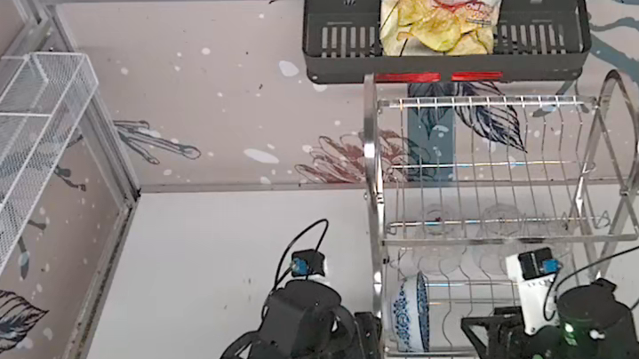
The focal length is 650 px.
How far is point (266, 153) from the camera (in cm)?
122.6
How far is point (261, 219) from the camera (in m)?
1.25
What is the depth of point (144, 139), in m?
1.20
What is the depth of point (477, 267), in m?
1.05
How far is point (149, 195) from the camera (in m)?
1.25
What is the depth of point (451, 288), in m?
1.02
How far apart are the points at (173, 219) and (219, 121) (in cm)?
22.5
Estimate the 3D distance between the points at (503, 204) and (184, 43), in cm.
58.0
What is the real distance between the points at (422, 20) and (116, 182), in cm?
69.1
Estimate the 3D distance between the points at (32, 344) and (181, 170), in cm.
42.7
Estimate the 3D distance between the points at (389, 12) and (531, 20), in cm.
21.8
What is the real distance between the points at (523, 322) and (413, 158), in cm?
59.5
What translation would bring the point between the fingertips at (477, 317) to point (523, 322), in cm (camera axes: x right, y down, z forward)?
4.0, -0.7, -10.1
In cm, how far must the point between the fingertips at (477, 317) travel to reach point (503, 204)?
27.2
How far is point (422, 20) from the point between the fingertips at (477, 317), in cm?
41.5
